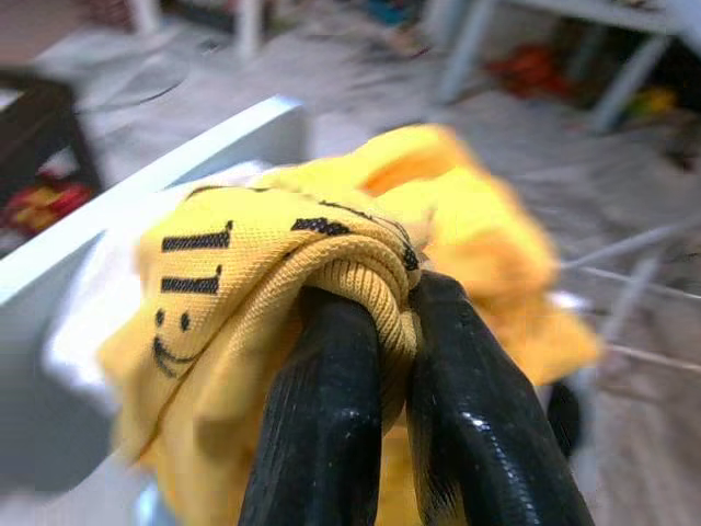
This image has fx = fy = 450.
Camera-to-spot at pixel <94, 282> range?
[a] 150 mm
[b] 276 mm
b
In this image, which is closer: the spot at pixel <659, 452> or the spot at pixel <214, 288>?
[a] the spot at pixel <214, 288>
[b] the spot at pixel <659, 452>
a
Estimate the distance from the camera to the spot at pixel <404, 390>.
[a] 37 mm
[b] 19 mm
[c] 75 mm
c
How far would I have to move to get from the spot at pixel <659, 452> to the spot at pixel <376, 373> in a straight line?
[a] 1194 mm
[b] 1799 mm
a
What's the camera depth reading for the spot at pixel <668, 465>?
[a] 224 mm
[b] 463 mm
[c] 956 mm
c
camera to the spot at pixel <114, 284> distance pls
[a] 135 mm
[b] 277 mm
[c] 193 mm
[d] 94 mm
b
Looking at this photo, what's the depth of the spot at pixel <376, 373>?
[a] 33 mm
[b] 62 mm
b
